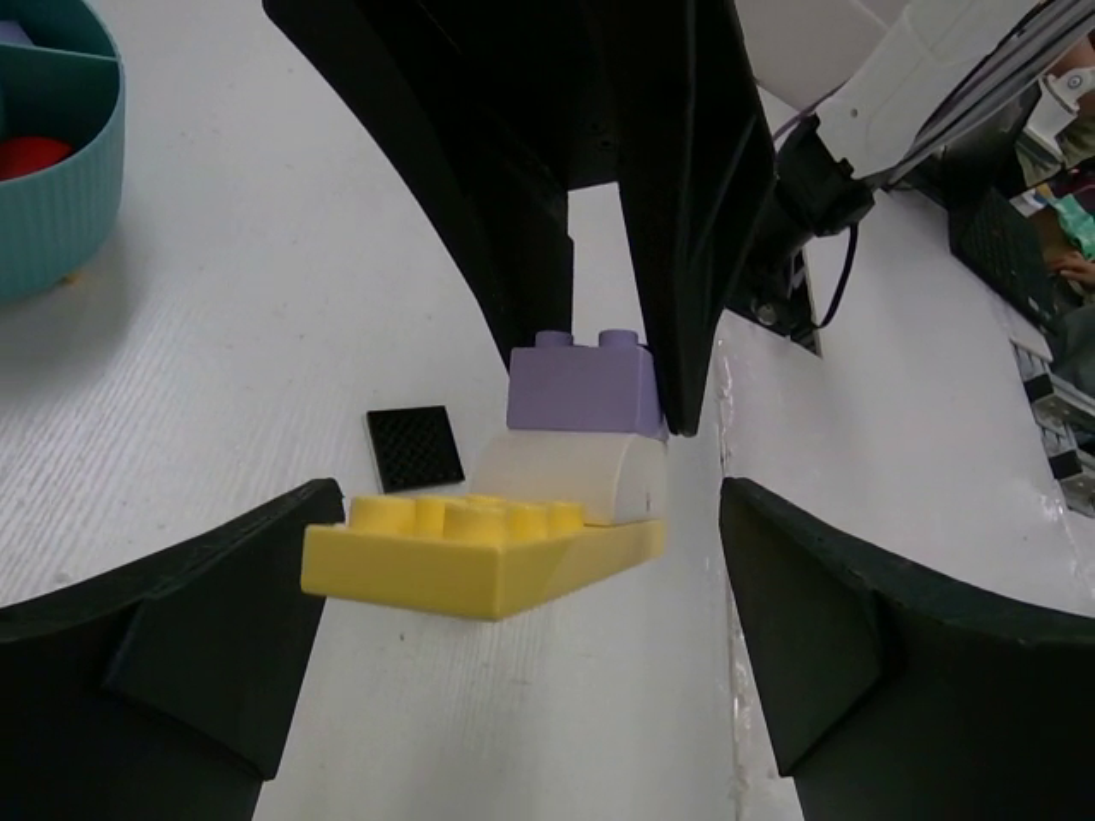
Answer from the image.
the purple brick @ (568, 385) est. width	0.019m
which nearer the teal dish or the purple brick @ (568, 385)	the purple brick
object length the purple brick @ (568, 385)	0.033m
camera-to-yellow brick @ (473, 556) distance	0.083m
